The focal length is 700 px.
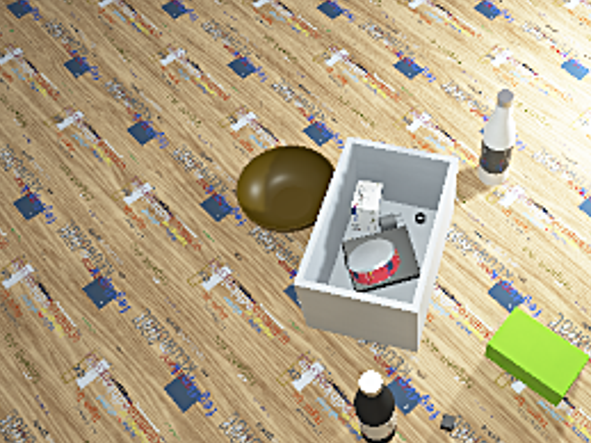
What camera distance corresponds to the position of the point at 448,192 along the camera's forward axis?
3.764 ft

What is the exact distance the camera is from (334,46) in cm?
159.3

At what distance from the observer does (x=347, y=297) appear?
1080 millimetres

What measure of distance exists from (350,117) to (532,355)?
0.64m

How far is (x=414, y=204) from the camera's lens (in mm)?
1332

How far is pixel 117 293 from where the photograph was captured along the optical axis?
52.67 inches

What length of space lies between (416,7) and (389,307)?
0.86 m

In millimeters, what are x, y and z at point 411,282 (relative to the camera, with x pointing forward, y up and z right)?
(1255, -111, 215)

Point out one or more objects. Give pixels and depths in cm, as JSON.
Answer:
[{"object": "bowl", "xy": [284, 188], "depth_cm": 140.3}, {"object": "bottle", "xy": [498, 142], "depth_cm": 122.5}, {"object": "can", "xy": [373, 261], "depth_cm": 113.4}]

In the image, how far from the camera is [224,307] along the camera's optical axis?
50.79 inches

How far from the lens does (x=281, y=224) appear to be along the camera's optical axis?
135.5 centimetres

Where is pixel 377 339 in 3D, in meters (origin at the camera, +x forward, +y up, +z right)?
(1.190, -0.203, 0.144)

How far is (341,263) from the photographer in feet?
4.25
